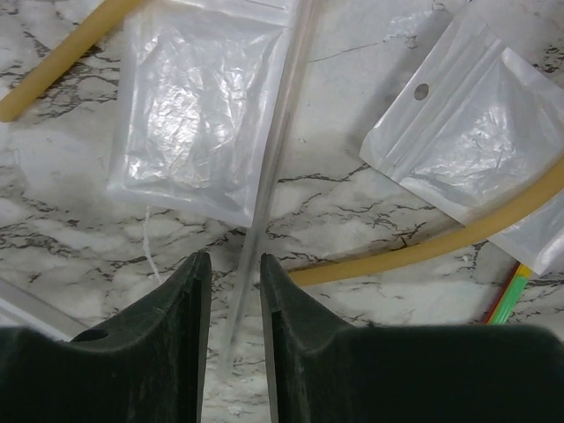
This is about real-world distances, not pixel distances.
Euclidean distance point 148,74 to point 111,95: 1.7cm
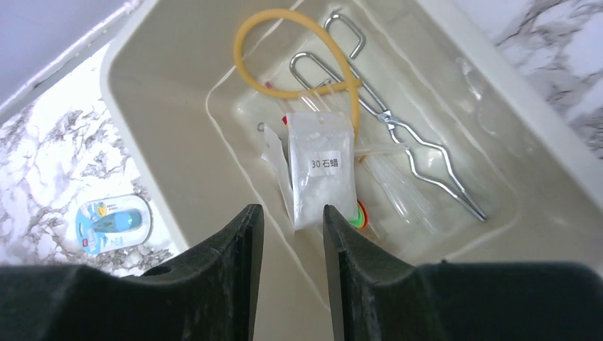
Euclidean distance point 171,45 to point 441,62: 23.2cm
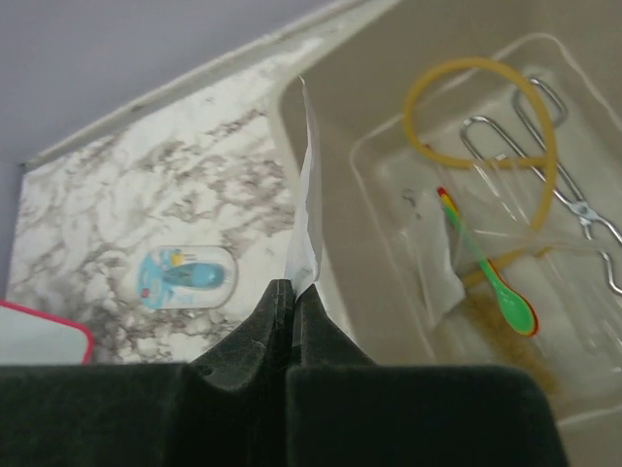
Euclidean distance point 55,324 to point 466,86: 53.0cm
